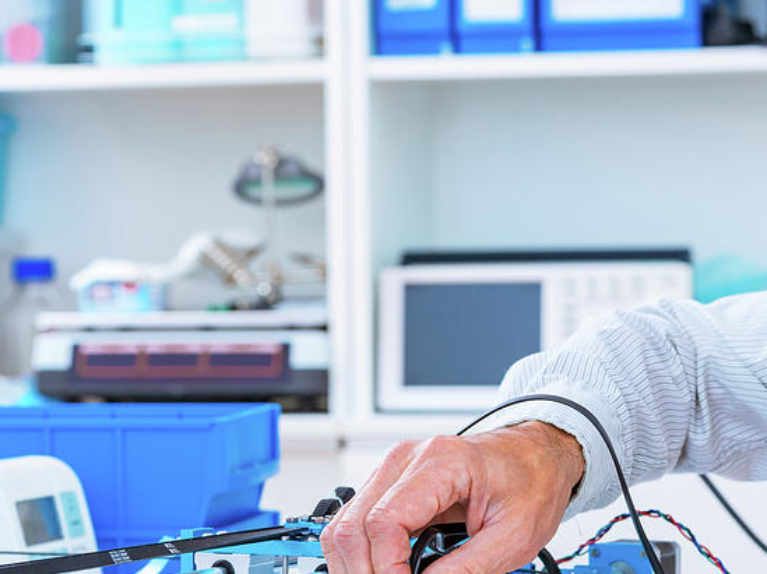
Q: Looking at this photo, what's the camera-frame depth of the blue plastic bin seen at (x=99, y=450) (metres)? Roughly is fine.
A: It's about 2.56 m away.
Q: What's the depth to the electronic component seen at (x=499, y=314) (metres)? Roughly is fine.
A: The depth is 3.50 m.
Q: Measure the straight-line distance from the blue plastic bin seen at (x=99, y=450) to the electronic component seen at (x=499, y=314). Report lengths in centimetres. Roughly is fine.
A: They're about 108 cm apart.
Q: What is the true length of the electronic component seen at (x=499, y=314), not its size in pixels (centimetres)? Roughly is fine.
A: I make the electronic component seen at (x=499, y=314) about 43 cm.
